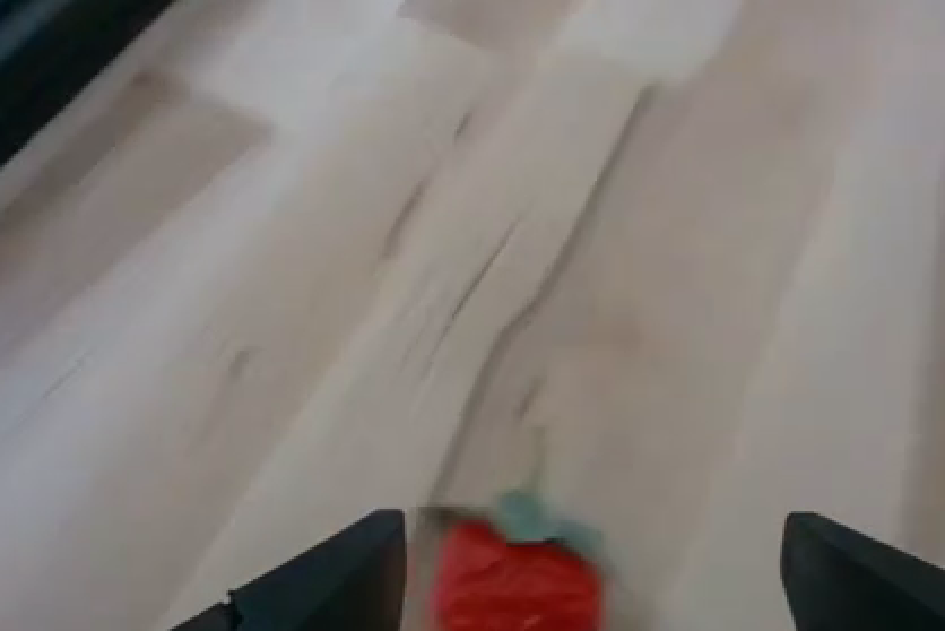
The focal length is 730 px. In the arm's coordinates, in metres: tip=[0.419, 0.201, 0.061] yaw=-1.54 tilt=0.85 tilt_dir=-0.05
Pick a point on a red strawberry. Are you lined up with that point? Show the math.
Red strawberry: at (516, 591)
Going straight down, the gripper lands at: (577, 581)
Error right in the picture ~ -0.010 m
Error up in the picture ~ -0.002 m
Picture right, in the arm's axes = (cos(yaw), sin(yaw)) = (cos(-1.54), sin(-1.54)) = (0.031, -1.000)
Picture up, in the arm's axes = (-sin(yaw), cos(yaw)) = (1.000, 0.031)
Move = error right * picture right + error up * picture up = -0.010 * (0.031, -1.000) + (-0.002) * (1.000, 0.031) = (-0.002, 0.010) m
New position = tip + move = (0.419, 0.201) + (-0.002, 0.010) = (0.417, 0.211) m
Length of the move = sqrt((-0.002)**2 + 0.010**2) = 0.010 m
Lined up (within 0.02 m)? 0.010 < 0.02, so yes
